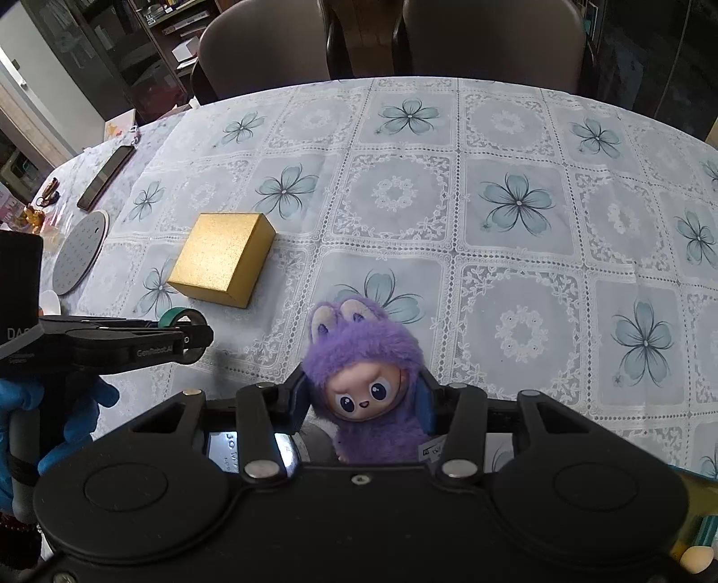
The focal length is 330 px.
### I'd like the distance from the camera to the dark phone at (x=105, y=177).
47.9 cm.

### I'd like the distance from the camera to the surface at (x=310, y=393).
12.1 cm.

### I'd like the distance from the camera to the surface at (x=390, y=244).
30.1 cm.

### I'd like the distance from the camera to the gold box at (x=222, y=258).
28.7 cm.

